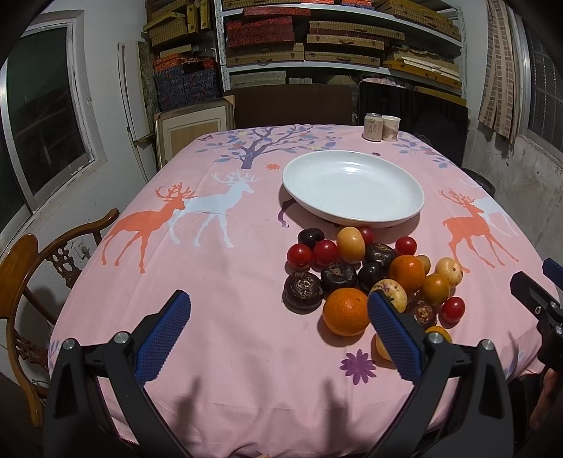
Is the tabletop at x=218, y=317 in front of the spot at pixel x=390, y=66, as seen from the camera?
Yep.

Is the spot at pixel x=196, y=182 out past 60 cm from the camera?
Nope.

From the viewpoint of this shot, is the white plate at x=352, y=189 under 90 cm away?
Yep.

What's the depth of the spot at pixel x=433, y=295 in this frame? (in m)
Close to 0.182 m.

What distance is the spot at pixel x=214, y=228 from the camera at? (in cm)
Around 32.0 cm.

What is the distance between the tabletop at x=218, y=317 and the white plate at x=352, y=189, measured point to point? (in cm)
About 31.4 cm, straight-line.

